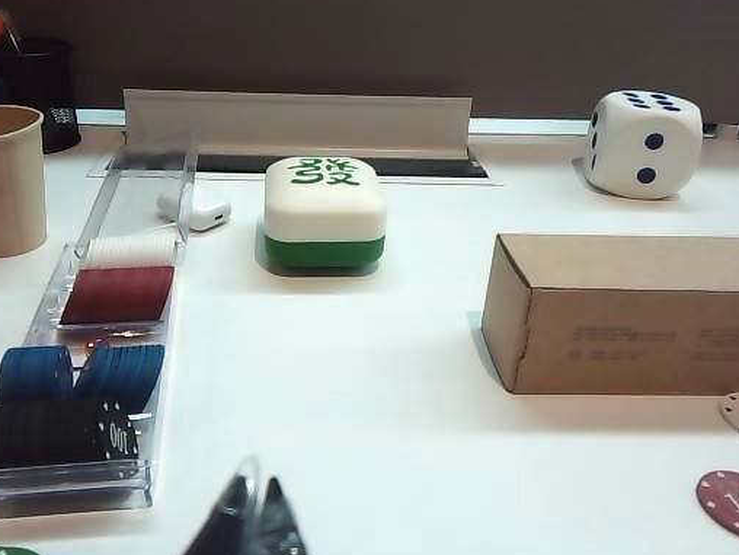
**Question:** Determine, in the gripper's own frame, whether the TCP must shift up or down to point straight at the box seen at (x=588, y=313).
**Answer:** To aim directly at the box seen at (x=588, y=313), the end effector must shift, in its own frame, down.

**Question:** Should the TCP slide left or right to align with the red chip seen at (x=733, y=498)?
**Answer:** For alignment with the red chip seen at (x=733, y=498), the direction of travel is right.

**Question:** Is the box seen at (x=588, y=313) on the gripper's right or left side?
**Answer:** In the photo, the box seen at (x=588, y=313) is found to the right of the gripper.

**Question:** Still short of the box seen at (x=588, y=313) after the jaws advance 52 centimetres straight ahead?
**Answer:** no

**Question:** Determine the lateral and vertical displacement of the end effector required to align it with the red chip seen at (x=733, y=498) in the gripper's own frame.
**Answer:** The in-plane displacement from the gripper axis to the red chip seen at (x=733, y=498) amounts to 19.7 centimetres right and 17.0 centimetres down.

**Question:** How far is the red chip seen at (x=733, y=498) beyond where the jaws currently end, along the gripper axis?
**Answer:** The approach depth from the fingertips to the red chip seen at (x=733, y=498) is about 14.4 centimetres.

